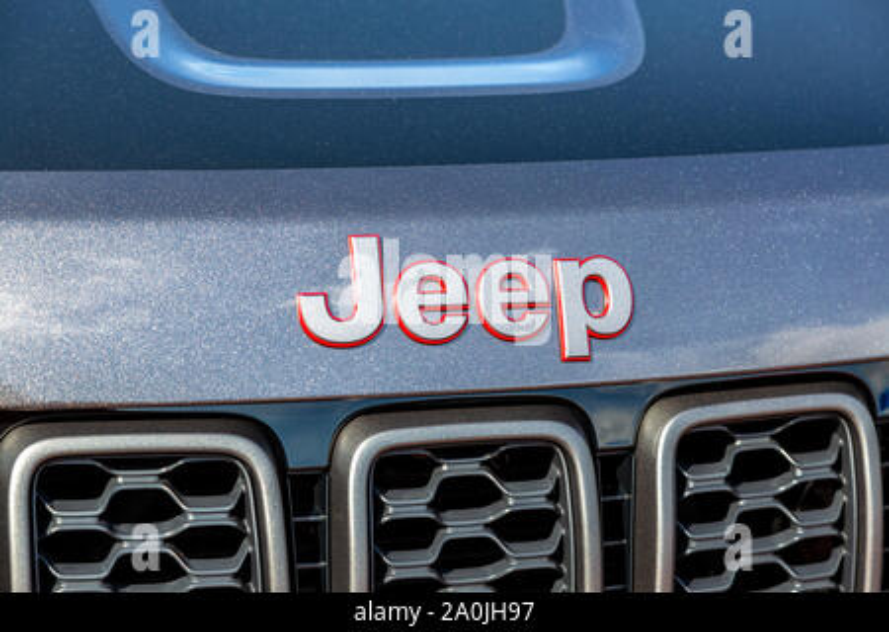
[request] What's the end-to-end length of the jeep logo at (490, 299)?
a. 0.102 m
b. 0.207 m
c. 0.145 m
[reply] c. 0.145 m
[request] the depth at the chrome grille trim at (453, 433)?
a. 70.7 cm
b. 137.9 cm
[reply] a. 70.7 cm
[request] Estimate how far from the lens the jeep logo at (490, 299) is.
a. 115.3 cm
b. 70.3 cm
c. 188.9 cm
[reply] b. 70.3 cm
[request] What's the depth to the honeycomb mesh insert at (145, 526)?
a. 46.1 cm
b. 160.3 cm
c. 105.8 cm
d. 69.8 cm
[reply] d. 69.8 cm
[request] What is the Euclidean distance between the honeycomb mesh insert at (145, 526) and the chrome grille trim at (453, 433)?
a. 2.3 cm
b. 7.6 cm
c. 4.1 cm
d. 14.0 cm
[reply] d. 14.0 cm
